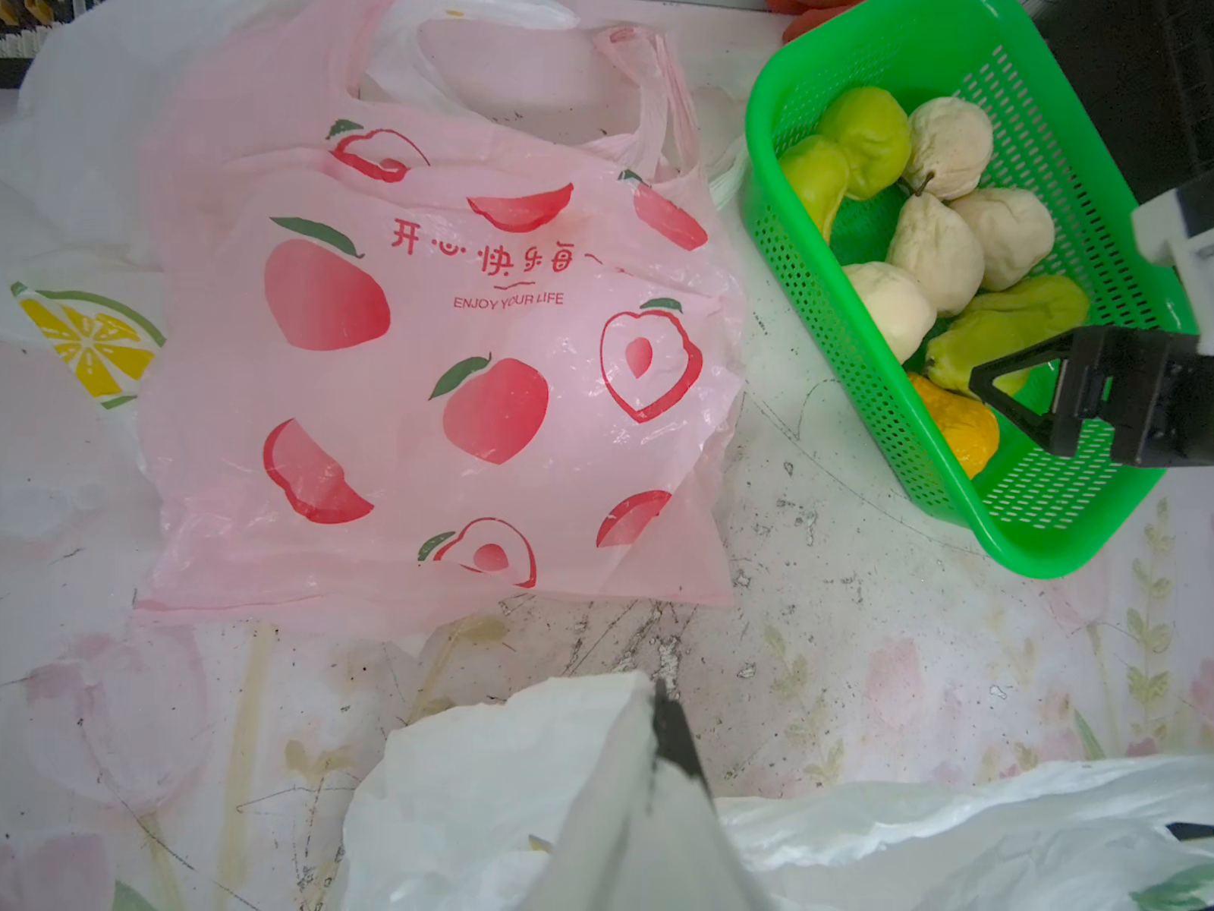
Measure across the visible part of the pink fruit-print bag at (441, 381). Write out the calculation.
Real span ≈ 25.8 cm
Edges: (441, 623), (443, 112)
Apparent span = sqrt((443 - 441)^2 + (623 - 112)^2) = 511 px
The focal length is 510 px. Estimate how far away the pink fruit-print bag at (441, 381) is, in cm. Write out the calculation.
Depth = focal length * real span / apparent span = 510 * 25.8 / 511 = 25.7 cm
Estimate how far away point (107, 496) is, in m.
0.289
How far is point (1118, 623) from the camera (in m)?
0.475
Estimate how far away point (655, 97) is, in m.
0.336
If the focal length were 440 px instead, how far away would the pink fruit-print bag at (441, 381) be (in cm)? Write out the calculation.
Depth = focal length * real span / apparent span = 440 * 25.8 / 511 = 22.2 cm
